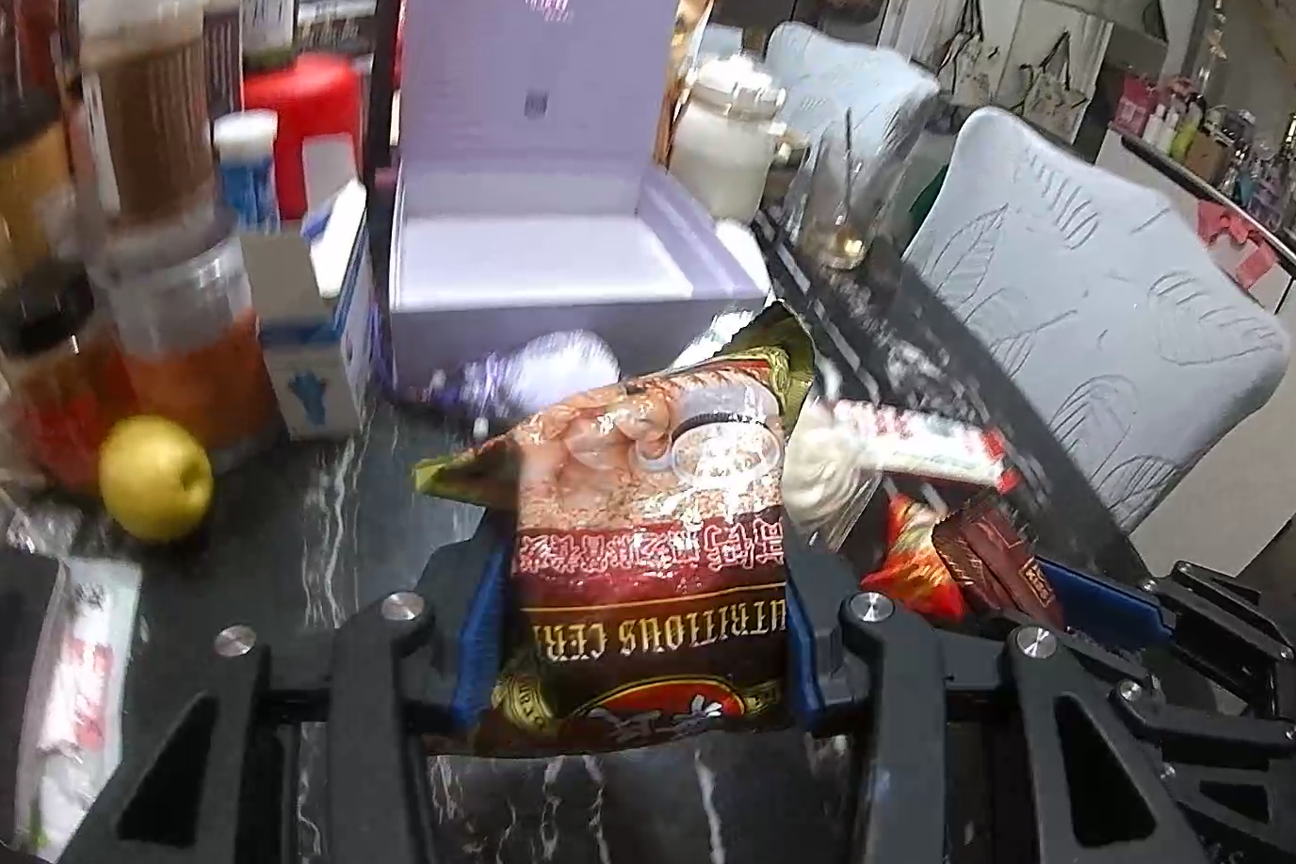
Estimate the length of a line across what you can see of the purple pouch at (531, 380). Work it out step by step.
Actual size ≈ 9.4 cm
Edges: (443, 411), (612, 353)
Size in pixels = sqrt((612 - 443)^2 + (411 - 353)^2) = 179 px
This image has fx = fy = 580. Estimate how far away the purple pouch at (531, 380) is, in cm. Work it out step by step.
Depth = focal length * actual size / size in pixels = 580 * 9.4 / 179 = 30.5 cm
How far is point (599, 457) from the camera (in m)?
0.09
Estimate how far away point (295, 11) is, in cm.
26.1
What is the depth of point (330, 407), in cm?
25.8
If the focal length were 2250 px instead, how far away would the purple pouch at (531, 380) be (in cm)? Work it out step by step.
Depth = focal length * actual size / size in pixels = 2250 * 9.4 / 179 = 118.2 cm
